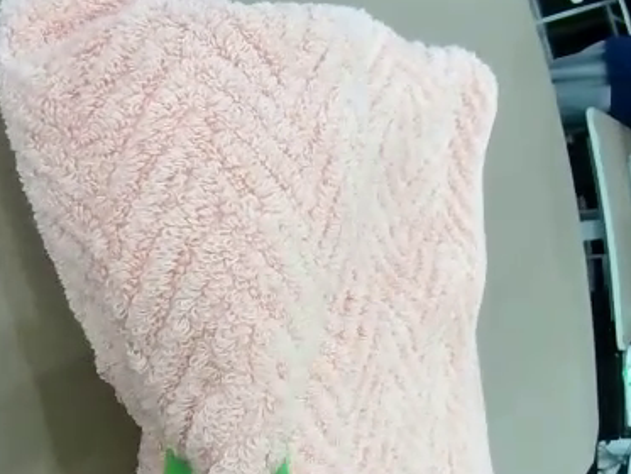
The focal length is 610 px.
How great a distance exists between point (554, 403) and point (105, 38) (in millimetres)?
524

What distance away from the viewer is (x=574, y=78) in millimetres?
1686

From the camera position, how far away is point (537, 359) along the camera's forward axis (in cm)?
50.0

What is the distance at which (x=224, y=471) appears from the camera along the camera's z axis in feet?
0.378

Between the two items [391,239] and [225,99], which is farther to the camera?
[391,239]

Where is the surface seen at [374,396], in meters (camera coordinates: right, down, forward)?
(0.017, 0.045, 0.170)

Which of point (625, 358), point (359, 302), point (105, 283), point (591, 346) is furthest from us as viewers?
point (625, 358)

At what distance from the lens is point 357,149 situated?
0.547 feet

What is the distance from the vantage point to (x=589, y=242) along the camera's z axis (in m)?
1.454

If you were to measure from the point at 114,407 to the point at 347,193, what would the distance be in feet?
0.324

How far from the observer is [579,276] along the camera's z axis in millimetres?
651

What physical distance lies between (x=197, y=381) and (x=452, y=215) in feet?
0.366

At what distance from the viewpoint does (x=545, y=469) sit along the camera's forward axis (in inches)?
19.73

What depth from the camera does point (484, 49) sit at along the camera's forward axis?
0.501 metres

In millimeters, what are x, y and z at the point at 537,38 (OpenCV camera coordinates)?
(266, -235, 672)

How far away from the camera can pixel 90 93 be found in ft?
0.419

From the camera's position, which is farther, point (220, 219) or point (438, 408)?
point (438, 408)

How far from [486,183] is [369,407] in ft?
1.031

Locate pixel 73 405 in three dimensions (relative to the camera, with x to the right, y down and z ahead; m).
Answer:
(-0.072, 0.050, 0.168)

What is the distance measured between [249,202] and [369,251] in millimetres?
54

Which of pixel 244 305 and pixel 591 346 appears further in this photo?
pixel 591 346

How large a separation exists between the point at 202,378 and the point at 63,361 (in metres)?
0.071

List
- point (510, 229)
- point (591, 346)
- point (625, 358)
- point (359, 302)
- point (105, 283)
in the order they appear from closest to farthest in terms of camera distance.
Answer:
1. point (105, 283)
2. point (359, 302)
3. point (510, 229)
4. point (591, 346)
5. point (625, 358)
